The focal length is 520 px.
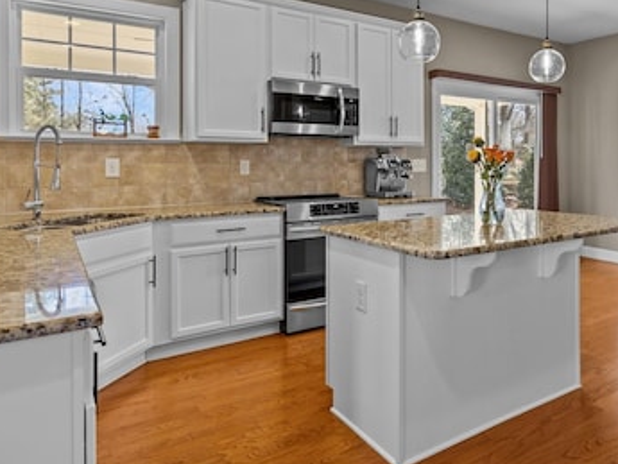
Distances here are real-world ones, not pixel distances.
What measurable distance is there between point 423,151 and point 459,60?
1079 mm

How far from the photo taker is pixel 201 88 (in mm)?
3711

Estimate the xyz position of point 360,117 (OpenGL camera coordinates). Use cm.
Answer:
(44, 96, -430)

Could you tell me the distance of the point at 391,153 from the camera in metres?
4.86

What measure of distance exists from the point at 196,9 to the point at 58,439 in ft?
10.1

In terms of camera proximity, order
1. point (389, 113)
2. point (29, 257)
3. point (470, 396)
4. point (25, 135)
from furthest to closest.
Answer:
point (389, 113), point (25, 135), point (470, 396), point (29, 257)

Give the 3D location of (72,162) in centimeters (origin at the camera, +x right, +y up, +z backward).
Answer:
(-148, 47, -370)

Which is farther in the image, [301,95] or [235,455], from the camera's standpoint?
[301,95]

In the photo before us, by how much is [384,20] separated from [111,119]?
222cm

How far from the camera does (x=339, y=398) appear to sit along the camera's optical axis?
2.60 metres

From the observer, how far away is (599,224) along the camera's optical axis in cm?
239

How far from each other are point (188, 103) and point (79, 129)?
70cm

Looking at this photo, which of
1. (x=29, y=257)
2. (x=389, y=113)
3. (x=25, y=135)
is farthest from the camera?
(x=389, y=113)

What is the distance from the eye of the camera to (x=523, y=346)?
2467 mm

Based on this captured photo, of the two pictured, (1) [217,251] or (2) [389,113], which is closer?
(1) [217,251]

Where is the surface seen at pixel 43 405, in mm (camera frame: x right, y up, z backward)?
(-520, -343, -1229)

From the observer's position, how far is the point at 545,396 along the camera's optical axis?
8.42 feet

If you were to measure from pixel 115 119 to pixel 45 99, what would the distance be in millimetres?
405

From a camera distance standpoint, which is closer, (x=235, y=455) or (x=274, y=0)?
(x=235, y=455)

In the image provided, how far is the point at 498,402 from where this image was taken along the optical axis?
2417mm

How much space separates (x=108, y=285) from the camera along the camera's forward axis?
3.06 m

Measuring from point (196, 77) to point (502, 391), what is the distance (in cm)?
277

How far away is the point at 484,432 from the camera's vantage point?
7.73 ft
